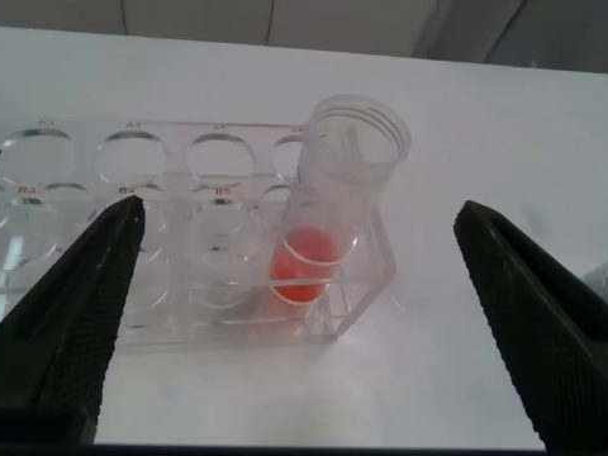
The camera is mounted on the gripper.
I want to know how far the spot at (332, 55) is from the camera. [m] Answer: That's 0.347 m.
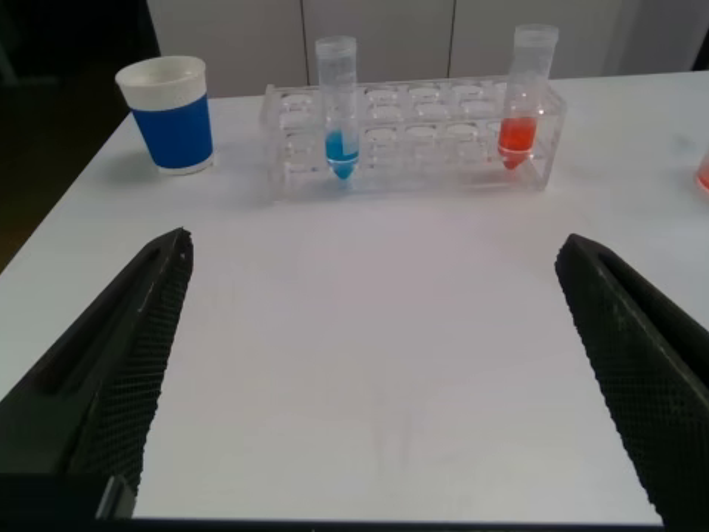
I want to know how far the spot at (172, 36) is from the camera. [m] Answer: That's 1.070 m.
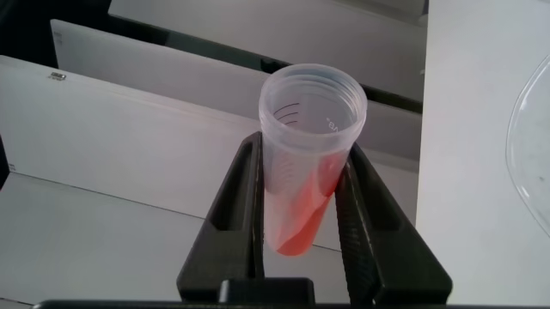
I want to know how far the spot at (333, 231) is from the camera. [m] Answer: That's 1.005 m.
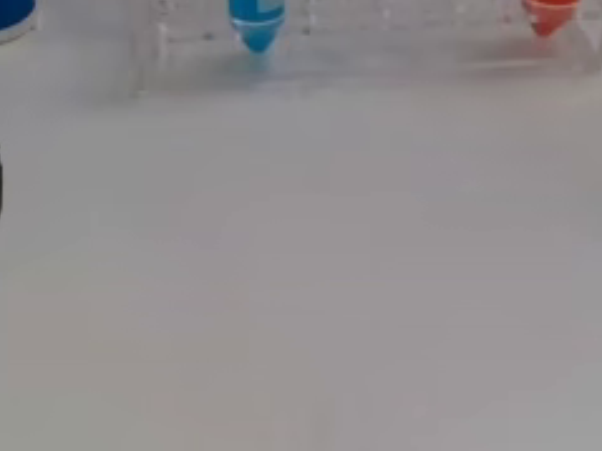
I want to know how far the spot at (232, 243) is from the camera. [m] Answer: That's 0.329 m.
